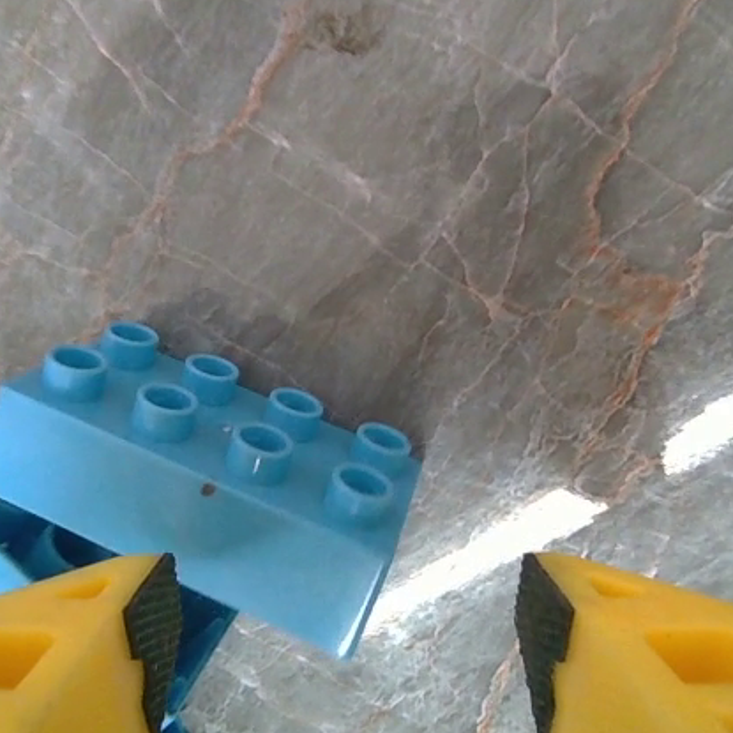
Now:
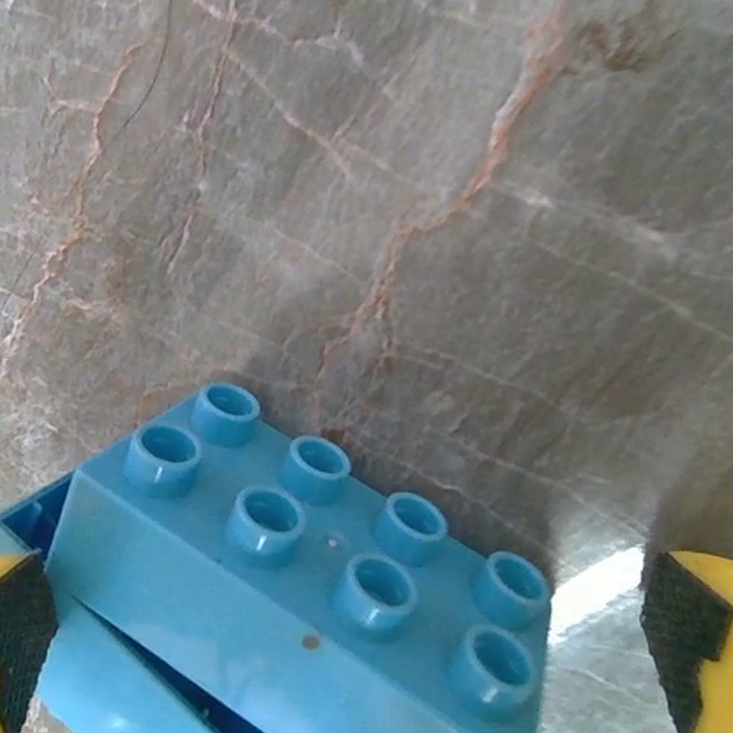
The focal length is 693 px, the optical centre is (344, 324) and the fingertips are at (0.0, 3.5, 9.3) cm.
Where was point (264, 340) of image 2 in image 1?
[65, 231]
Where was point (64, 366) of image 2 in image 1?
out of view
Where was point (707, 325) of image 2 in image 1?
[389, 252]
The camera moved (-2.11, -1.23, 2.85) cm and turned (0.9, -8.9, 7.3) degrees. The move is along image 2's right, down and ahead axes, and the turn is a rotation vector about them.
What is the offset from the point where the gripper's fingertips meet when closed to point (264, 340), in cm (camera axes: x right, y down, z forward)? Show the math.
Same point in image 1: (65, 231)
Lens distortion: small
With the camera's turn undone = (65, 231) rotated by (-0.9, 8.9, -7.3) degrees = (175, 274)
Shift in x = 175 - 264 = -89 px
Pixels from centre = 175 - 344 = -169 px
Depth = (focal length * move right - pixels from centre * move ahead) / shift = (693 * (-2.11) - (-169) * 2.85) / (-89) = (-1462.23 - (-481.65)) / (-89) = -980.58 / (-89) = 11.0 cm
Right of the camera = (x - centre x) * depth / focal length = (264 - 344) * 11.0 / 693 = -1.3 cm
Down from the camera = (y - centre y) * depth / focal length = (340 - 324) * 11.0 / 693 = 0.3 cm
From the fingertips = (right, down, depth) - fingertips = (-1.3, 0.3, 11.0) - (0.0, 3.5, 9.3) = (-1.3, -3.2, 1.7) cm
Would the fingertips close on that exact spot? no
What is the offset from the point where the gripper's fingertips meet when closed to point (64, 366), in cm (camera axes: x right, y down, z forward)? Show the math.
Same point in image 1: out of view, so can't triangulate
Depth ~ 12.4 cm
Right of the camera = (x - centre x) * depth / focal length = (64 - 344) * 12.4 / 693 = -5.0 cm
Down from the camera = (y - centre y) * depth / focal length = (366 - 324) * 12.4 / 693 = 0.8 cm
From the fingertips = (right, down, depth) - fingertips = (-5.0, 0.8, 12.4) - (0.0, 3.5, 9.3) = (-5.0, -2.7, 3.1) cm
Would the fingertips close on that exact spot? no
